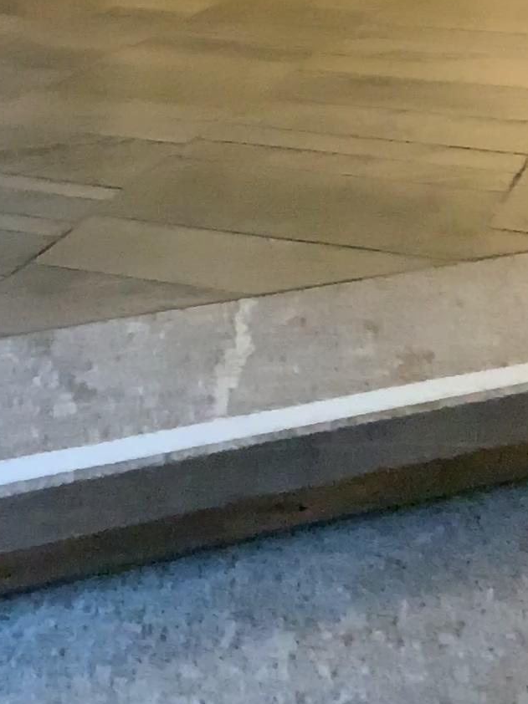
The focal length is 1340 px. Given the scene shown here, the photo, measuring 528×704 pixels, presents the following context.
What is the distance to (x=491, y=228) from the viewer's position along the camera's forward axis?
2014 millimetres

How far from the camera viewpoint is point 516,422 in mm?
1592

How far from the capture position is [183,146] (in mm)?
2385

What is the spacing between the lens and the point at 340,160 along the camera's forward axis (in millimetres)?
2313

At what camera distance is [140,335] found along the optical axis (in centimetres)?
172

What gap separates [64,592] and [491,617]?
1.48 ft

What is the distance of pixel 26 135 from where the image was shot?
2469 millimetres

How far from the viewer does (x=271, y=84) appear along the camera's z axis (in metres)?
2.76

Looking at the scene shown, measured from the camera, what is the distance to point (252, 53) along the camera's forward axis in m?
3.01

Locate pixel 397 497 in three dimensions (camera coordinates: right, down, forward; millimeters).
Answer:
(158, 171, 1630)

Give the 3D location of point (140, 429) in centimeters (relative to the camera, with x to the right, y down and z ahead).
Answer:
(-14, 8, 150)

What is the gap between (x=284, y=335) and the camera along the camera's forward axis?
1.71 meters

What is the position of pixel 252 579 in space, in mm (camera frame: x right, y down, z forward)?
(-12, 244, 1501)
